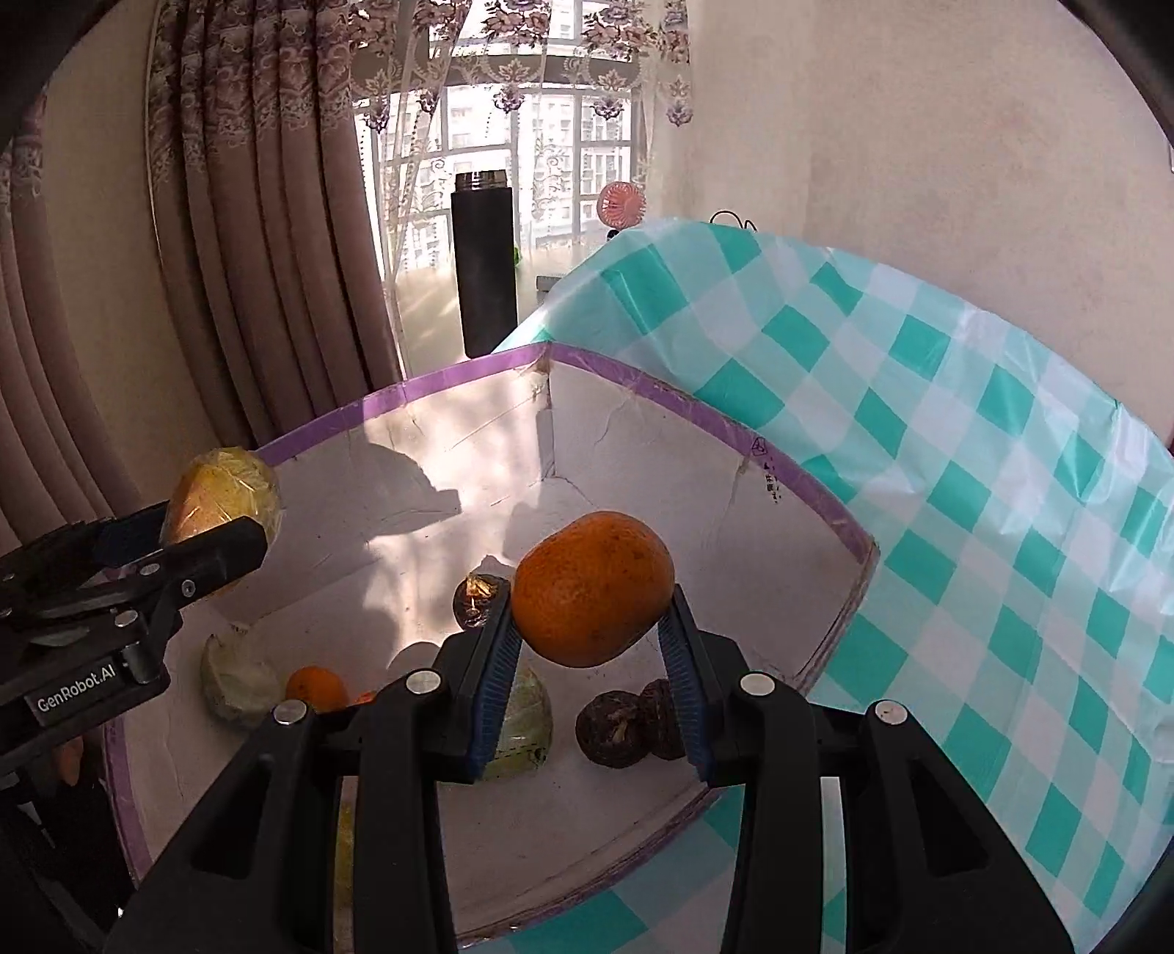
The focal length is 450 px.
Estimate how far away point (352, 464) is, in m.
0.264
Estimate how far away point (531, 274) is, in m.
0.836
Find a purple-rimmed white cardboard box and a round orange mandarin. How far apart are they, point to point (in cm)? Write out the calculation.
Purple-rimmed white cardboard box: at (770, 455), depth ≈ 20.4 cm
Round orange mandarin: at (591, 587), depth ≈ 9.8 cm
Gap across the image ≈ 9.3 cm
Depth gap = 20.4 - 9.8 = 10.6 cm
Distance = √(gap across the image² + depth gap²) = √(9.3² + 10.6²) = 14.1 cm
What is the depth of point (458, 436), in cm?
29.9
